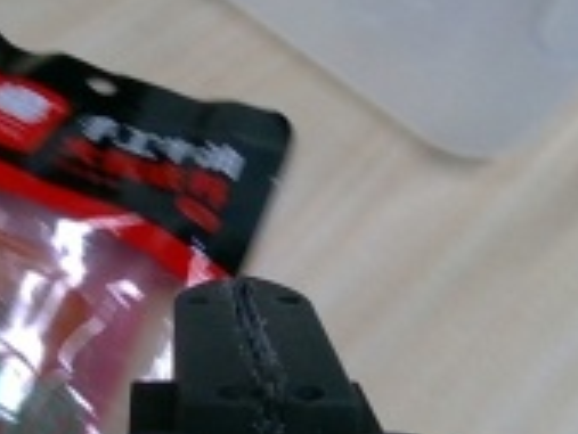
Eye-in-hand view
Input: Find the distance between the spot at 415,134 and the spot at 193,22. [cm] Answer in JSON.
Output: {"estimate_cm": 7.8}
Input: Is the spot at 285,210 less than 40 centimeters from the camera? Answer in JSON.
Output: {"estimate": true}
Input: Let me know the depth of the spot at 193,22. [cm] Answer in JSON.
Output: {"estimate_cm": 24.2}
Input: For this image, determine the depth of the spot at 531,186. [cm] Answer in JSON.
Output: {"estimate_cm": 23.2}
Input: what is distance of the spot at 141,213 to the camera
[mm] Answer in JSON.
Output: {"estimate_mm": 184}
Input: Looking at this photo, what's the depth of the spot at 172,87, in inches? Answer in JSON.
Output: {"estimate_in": 8.9}
